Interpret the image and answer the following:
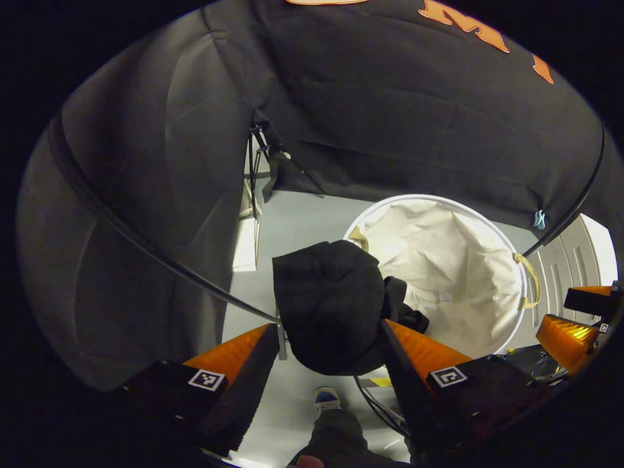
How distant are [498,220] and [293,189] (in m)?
1.094

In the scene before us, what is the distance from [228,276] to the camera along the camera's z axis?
0.797 meters

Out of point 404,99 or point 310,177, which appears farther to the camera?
point 310,177

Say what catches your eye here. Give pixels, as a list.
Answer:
- black garment (328, 305)

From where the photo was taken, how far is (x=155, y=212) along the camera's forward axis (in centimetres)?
44.7

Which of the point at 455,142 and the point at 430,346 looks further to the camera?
the point at 455,142

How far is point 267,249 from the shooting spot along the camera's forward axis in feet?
2.853

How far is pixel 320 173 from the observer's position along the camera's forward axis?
910 millimetres

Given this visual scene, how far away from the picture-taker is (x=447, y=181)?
2.354 feet

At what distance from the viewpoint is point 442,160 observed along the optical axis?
65.4cm

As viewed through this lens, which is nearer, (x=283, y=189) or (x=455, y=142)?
(x=455, y=142)

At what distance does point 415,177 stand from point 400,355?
0.857 meters

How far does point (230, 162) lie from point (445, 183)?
0.864 meters

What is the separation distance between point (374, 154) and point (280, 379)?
96.7 cm

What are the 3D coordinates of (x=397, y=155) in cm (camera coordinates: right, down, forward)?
(33.4, -35.4, 71.8)

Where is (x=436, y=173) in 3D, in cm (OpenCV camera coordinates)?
(51.0, -28.5, 71.4)

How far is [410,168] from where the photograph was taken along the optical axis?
2.437 ft

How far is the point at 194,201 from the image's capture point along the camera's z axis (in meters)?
0.578
